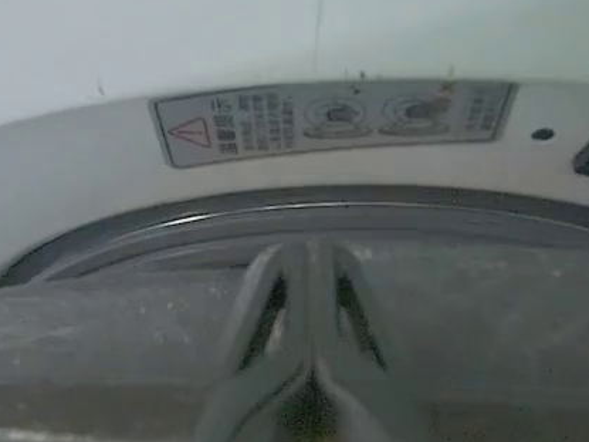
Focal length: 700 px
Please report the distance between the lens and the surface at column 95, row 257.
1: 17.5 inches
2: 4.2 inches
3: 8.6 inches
3
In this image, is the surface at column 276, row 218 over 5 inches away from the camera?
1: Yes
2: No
1
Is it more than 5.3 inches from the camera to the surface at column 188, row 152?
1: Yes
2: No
1
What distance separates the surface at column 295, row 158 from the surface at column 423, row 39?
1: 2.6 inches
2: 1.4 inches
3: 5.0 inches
1
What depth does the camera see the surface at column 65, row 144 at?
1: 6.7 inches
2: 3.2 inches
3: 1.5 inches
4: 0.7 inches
1
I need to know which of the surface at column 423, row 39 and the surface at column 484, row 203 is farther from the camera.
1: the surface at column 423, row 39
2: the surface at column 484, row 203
2
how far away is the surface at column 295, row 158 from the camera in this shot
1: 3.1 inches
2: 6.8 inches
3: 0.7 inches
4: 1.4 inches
2
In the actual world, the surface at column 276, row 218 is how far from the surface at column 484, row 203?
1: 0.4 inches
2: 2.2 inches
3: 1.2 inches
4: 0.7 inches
2
